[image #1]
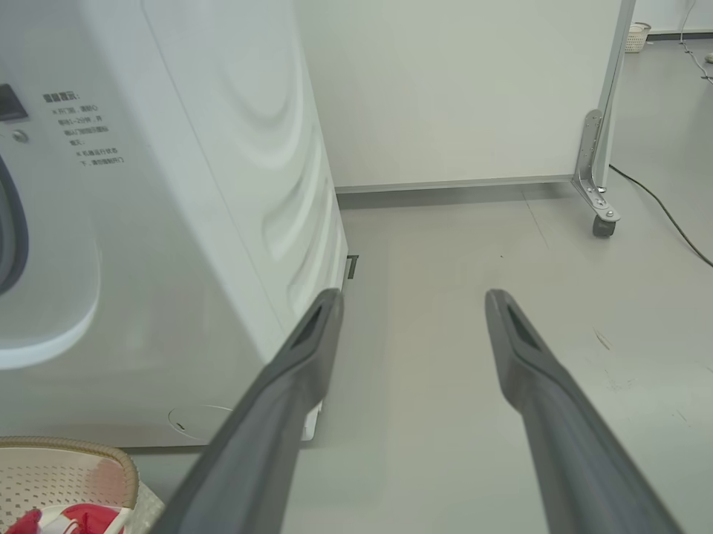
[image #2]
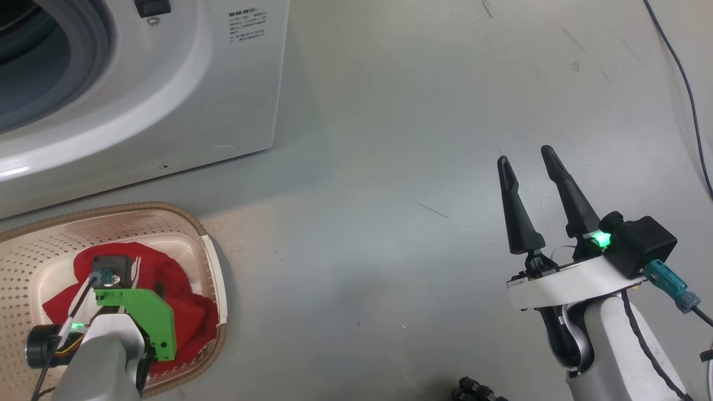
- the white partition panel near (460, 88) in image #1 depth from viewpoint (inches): 30.7
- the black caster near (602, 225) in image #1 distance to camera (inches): 29.6
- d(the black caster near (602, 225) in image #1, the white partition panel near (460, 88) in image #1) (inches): 16.8
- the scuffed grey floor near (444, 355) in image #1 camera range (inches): 24.3
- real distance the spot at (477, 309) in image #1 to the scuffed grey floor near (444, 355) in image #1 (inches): 5.2
